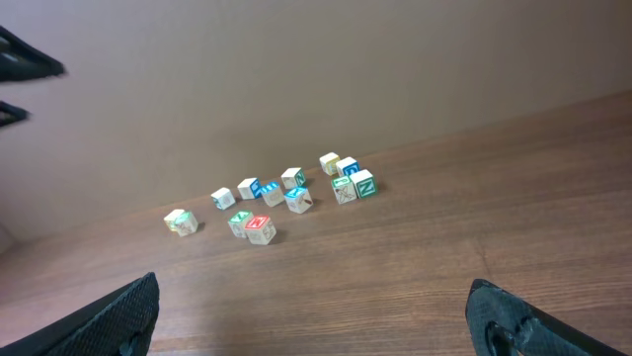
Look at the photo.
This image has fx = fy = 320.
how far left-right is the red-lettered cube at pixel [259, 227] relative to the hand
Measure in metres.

Left 0.08 m

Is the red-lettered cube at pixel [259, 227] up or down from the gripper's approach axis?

Down

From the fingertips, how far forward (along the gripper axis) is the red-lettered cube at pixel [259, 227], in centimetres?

31 cm

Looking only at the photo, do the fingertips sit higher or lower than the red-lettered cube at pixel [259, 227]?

Lower

